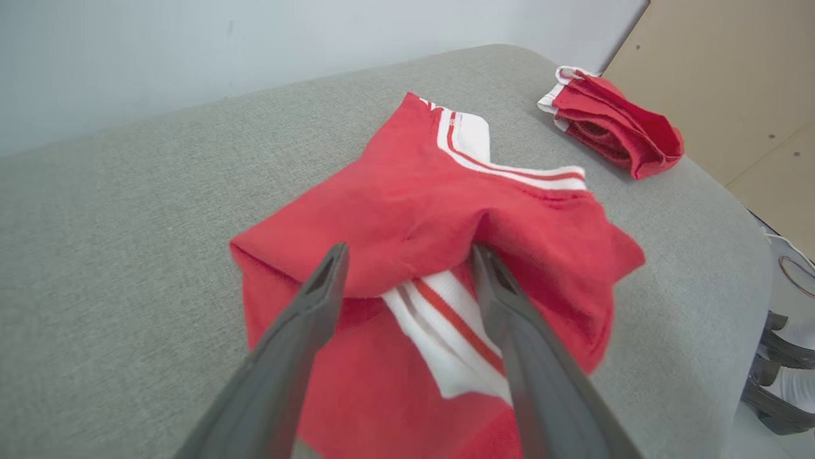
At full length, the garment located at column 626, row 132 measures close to 5.4 inches.
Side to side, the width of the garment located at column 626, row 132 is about 2.2 inches.
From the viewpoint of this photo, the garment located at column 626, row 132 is 11.3 inches away.
